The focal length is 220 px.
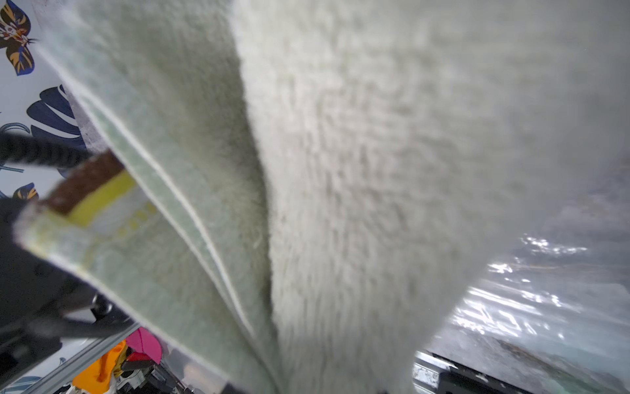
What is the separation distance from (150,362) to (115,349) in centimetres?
11.4

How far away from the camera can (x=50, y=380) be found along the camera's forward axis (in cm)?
55.4

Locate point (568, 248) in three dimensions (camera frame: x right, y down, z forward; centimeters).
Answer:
(17.5, 3.4, 14.8)

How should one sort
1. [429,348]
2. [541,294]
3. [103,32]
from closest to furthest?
[103,32]
[541,294]
[429,348]

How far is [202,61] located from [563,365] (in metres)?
0.29

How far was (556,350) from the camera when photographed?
6.63 inches

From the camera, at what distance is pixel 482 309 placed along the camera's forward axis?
186 mm

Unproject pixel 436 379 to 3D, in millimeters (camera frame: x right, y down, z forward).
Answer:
(130, 174, 224)

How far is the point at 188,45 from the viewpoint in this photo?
0.06 meters

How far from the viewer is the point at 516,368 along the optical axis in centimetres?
18.5

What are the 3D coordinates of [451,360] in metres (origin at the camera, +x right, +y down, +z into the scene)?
(0.137, 0.147, 0.211)

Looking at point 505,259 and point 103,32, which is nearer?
point 103,32

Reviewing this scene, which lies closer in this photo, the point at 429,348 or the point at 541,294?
the point at 541,294

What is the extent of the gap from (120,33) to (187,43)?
0.01 m

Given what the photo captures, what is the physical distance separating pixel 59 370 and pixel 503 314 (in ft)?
3.11

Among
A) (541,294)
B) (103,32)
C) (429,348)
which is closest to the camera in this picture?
(103,32)

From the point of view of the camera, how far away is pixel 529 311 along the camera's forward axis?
0.17m

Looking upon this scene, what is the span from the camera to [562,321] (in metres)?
0.16

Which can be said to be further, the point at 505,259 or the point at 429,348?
the point at 429,348

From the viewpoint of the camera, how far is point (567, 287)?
6.07 inches

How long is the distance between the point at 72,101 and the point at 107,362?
0.74 m

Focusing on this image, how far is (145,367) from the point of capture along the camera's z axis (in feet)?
2.46
